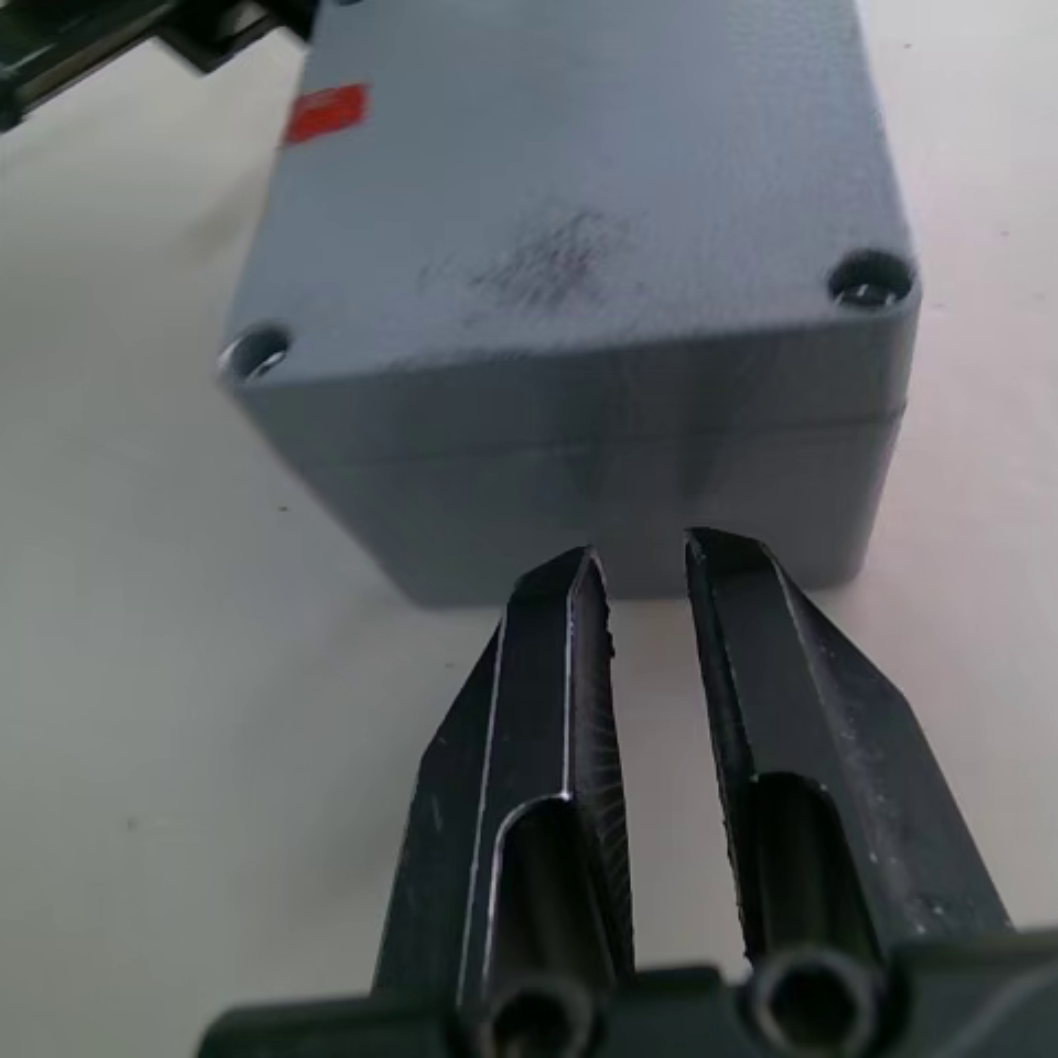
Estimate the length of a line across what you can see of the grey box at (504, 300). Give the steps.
Real size ~ 7.1 cm
Endpoints: (236, 300), (918, 300)
Size in pixels = 918 - 236 = 682 px
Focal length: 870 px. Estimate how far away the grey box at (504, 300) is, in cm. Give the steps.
Depth = focal length * real size / size in pixels = 870 * 7.1 / 682 = 9.1 cm
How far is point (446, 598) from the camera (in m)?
0.127
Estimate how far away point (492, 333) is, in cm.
8.5
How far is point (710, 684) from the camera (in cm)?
7.3
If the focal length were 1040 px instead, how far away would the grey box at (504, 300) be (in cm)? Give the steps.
Depth = focal length * real size / size in pixels = 1040 * 7.1 / 682 = 10.8 cm
